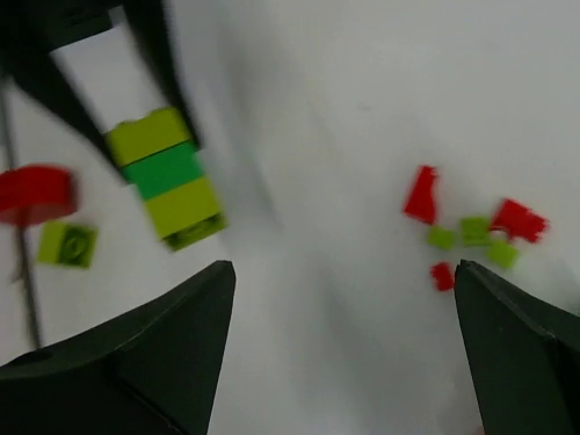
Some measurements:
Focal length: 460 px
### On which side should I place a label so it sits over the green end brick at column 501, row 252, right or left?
right

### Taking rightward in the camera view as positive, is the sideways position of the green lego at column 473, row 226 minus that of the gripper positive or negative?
positive

